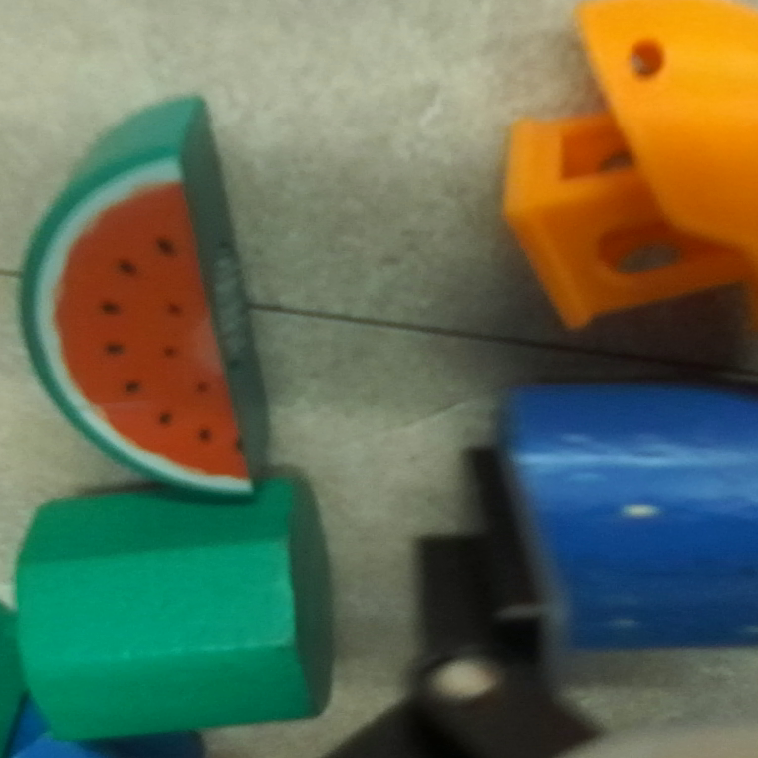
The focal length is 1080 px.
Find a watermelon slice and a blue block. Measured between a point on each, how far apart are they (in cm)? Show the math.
Watermelon slice: at (150, 322), depth: about 13.6 cm
Blue block: at (663, 514), depth: about 14.5 cm
Difference across the image: about 7.2 cm
Depth difference = 14.5 - 13.6 = 0.9 cm
Total distance = sqrt(difference across the image^2 + depth difference^2) = sqrt(7.2^2 + 0.9^2) = 7.3 cm
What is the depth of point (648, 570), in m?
0.149
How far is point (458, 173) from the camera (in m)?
0.145
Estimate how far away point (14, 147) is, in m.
0.142
